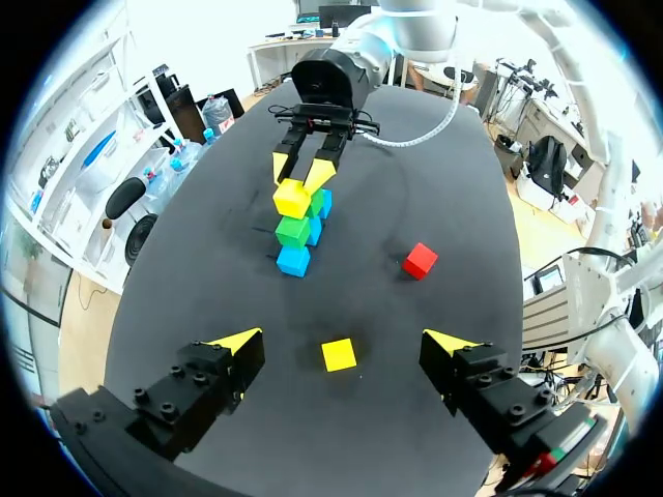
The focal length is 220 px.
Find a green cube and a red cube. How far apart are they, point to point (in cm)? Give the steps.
Green cube: pixel (293, 232), depth ~ 23.6 cm
Red cube: pixel (422, 258), depth ~ 25.5 cm
Gap in the image plane ~ 15.4 cm
Depth gap = 25.5 - 23.6 = 1.9 cm
Distance = sqrt(gap in the image plane**2 + depth gap**2) = sqrt(15.4**2 + 1.9**2) = 15.5 cm
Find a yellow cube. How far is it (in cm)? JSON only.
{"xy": [337, 352], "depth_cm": 20.9}
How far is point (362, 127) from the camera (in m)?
0.234
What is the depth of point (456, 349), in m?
0.071
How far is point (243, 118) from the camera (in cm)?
47.4
